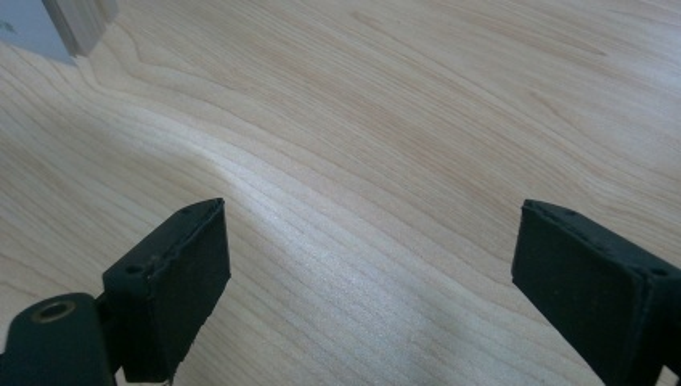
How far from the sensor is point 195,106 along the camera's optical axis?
17.9 cm

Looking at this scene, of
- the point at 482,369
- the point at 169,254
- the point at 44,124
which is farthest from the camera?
the point at 44,124

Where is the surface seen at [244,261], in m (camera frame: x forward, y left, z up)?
(0.140, 0.038, -0.028)

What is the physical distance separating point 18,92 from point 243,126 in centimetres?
12.2

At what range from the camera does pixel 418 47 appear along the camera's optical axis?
0.671ft

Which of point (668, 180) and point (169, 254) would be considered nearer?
point (169, 254)

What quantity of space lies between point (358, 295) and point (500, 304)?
0.179 ft

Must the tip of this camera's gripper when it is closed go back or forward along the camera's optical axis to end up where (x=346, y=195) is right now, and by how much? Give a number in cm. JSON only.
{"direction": "forward", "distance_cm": 4.3}

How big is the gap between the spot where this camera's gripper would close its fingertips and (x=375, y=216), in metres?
0.04

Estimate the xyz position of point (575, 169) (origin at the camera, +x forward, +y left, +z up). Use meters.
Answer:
(0.165, -0.112, 0.011)

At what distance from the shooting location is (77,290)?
0.437 feet

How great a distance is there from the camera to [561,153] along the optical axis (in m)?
0.17

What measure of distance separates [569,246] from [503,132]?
4.39 inches

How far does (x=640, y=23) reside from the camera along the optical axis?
0.22m

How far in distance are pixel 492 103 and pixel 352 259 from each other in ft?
0.37

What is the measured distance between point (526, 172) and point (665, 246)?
62mm

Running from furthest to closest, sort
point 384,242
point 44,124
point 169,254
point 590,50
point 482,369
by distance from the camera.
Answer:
point 590,50, point 44,124, point 384,242, point 482,369, point 169,254

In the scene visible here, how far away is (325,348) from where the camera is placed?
0.13 m

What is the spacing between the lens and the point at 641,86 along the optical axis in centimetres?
19.3

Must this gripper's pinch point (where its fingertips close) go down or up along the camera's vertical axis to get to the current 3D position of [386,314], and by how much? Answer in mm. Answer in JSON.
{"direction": "down", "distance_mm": 39}

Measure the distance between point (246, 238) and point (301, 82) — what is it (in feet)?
0.30

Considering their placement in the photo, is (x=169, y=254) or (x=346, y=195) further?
(x=346, y=195)

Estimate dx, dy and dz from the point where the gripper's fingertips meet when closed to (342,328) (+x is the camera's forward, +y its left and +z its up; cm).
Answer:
(1.7, 0.8, -4.4)

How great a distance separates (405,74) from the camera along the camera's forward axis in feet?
0.63

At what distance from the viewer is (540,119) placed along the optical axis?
17.9 cm

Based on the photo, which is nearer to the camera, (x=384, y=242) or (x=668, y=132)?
(x=384, y=242)

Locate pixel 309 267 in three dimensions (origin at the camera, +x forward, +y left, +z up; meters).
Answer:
(0.140, 0.012, -0.030)
